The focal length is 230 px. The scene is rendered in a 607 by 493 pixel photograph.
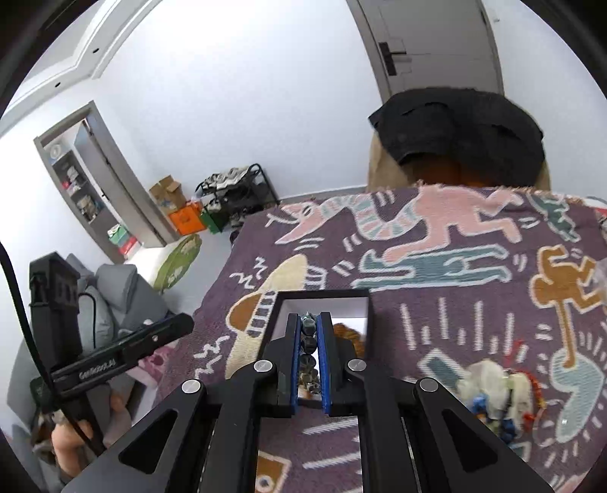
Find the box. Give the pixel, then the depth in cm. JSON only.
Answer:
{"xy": [323, 294], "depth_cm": 24.9}

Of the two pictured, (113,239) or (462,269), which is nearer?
(462,269)

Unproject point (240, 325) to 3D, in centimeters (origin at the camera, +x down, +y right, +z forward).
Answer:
(9.5, -9.8, 32.4)

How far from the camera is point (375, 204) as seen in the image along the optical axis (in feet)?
1.287

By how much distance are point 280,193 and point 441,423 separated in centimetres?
202.9

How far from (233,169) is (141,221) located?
1.590m

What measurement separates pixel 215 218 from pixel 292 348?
7.276 ft

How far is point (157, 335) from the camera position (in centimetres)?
14.8

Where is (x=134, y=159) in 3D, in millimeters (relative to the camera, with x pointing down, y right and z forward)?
(-1157, -1965, 1932)

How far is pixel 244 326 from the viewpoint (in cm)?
32.0

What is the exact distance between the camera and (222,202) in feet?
6.196

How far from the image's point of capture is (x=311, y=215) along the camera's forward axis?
441 millimetres

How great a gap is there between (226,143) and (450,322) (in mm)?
1963

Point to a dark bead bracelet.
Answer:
(309, 332)

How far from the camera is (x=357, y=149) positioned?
150.2cm

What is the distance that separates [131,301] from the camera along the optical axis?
3.746 ft

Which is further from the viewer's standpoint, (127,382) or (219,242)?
(219,242)

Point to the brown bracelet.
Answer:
[351,334]

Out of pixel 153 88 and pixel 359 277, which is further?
pixel 153 88

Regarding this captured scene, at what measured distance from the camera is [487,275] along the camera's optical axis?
236 mm
